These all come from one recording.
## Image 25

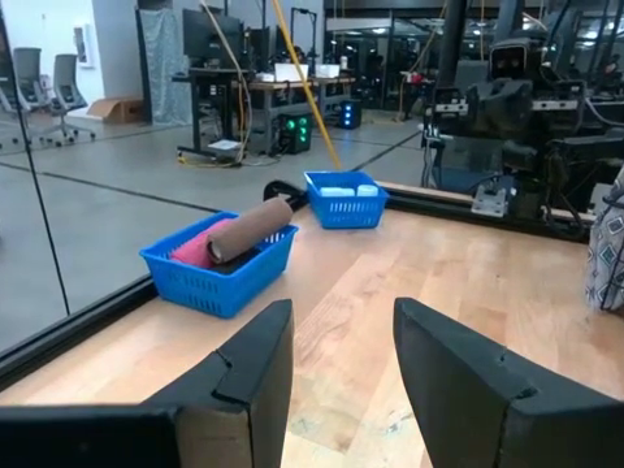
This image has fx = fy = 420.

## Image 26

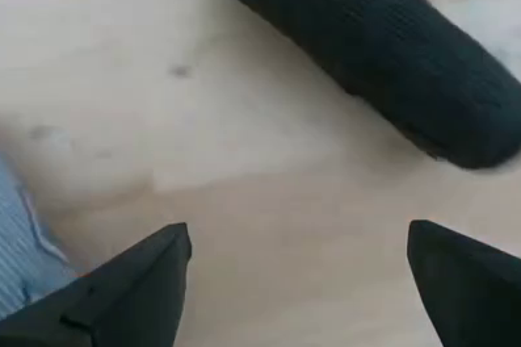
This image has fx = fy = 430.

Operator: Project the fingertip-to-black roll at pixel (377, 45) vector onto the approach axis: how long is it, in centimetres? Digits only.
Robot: 2
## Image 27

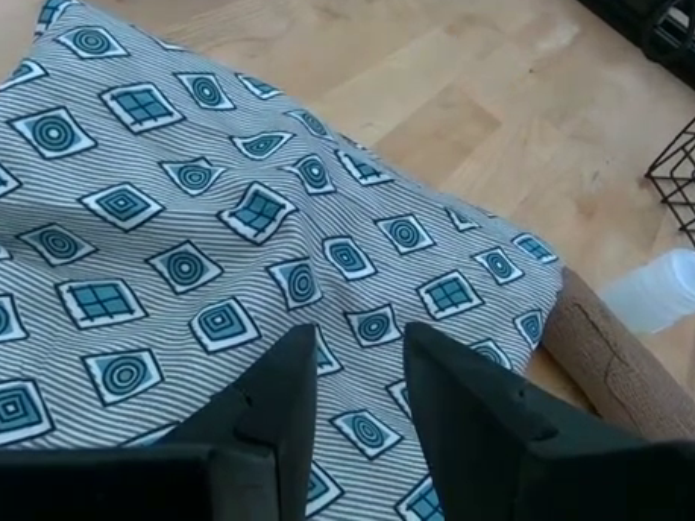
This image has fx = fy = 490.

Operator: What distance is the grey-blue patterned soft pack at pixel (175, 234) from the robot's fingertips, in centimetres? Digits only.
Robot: 7
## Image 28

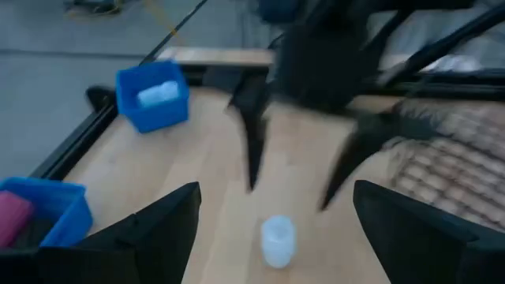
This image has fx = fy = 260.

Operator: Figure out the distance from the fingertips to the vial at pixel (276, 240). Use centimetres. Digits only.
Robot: 14
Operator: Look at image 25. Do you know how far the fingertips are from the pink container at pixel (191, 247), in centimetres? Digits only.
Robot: 37
